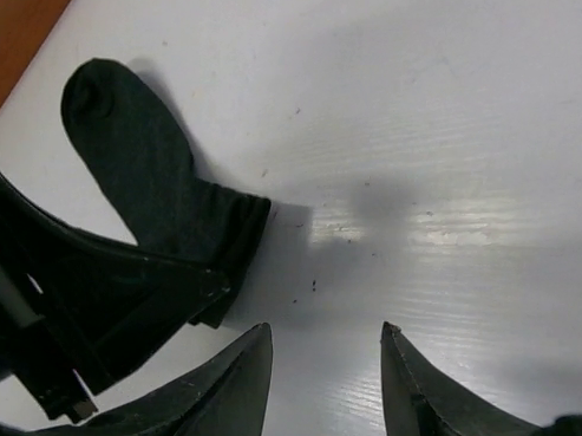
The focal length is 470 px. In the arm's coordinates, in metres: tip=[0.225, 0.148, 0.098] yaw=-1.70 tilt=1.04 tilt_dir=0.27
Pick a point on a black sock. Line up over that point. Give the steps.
Black sock: pixel (131, 143)
Where the gripper would land: (434, 325)
Gap right in the picture ≈ -0.233 m
Gap up in the picture ≈ 0.129 m
Picture right, in the arm's axes = (cos(yaw), sin(yaw)) = (cos(-1.70), sin(-1.70)) = (-0.129, -0.992)
Picture up, in the arm's axes = (-sin(yaw), cos(yaw)) = (0.992, -0.129)
Move = gap right * picture right + gap up * picture up = -0.233 * (-0.129, -0.992) + 0.129 * (0.992, -0.129) = (0.158, 0.214) m
Target = tip + move = (0.225, 0.148) + (0.158, 0.214) = (0.383, 0.362) m
Length of the move = sqrt(0.158^2 + 0.214^2) = 0.266 m
Lined up before moving (within 0.02 m)? 0.266 >= 0.02, so no
